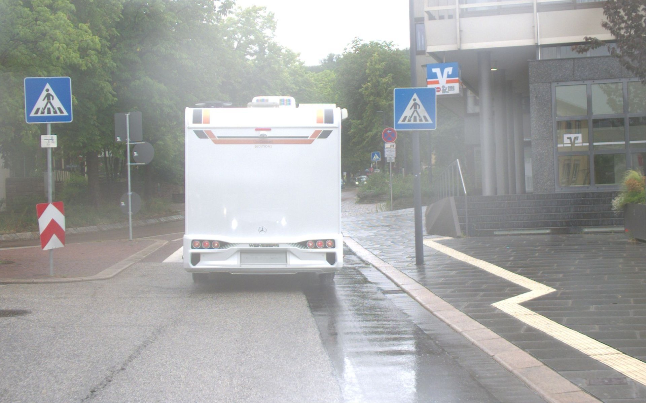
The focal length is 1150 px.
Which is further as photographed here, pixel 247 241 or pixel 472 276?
pixel 472 276

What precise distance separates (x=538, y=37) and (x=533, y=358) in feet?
93.6

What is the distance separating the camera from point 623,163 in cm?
3256

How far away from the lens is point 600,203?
89.4 feet

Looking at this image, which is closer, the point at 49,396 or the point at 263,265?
the point at 49,396

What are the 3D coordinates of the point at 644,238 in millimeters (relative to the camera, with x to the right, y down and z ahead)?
(6427, 808, 22868)

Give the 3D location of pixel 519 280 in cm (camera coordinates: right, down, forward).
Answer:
(287, 120, 1664)

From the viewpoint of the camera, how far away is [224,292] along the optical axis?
1589 centimetres

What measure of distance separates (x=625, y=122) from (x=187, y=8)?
17500 millimetres

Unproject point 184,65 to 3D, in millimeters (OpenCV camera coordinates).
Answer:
(-5015, -4817, 42329)

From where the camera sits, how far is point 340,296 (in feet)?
52.1

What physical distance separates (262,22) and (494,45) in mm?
35318

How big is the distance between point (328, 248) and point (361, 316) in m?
1.11

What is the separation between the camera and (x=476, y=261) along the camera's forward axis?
66.3ft

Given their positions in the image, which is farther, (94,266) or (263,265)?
(94,266)

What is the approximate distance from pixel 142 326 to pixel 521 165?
119 ft

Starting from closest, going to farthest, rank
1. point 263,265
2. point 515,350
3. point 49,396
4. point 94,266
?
point 49,396
point 515,350
point 263,265
point 94,266

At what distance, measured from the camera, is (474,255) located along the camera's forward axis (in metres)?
21.8

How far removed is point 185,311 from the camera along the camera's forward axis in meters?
15.6

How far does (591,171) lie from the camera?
33.0m

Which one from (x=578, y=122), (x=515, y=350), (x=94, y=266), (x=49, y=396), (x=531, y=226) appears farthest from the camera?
(x=578, y=122)

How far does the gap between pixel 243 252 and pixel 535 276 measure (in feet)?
14.5

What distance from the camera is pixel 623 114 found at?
107 ft
